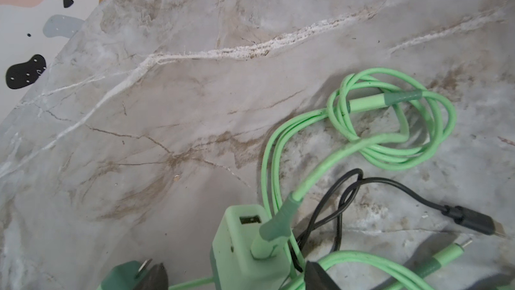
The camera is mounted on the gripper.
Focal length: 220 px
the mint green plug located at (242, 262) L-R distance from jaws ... right: 0.1 inches
